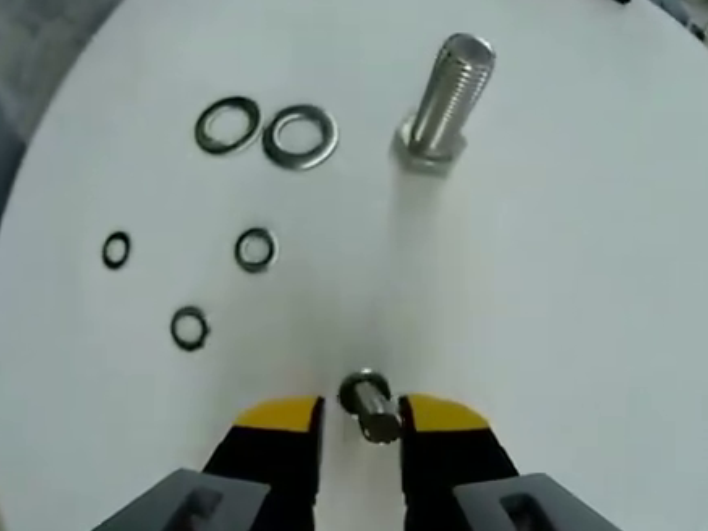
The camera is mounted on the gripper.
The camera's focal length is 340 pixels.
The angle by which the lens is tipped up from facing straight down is 12°.
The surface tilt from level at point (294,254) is 0°.
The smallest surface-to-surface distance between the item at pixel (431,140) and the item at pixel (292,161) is 2.7 centimetres.
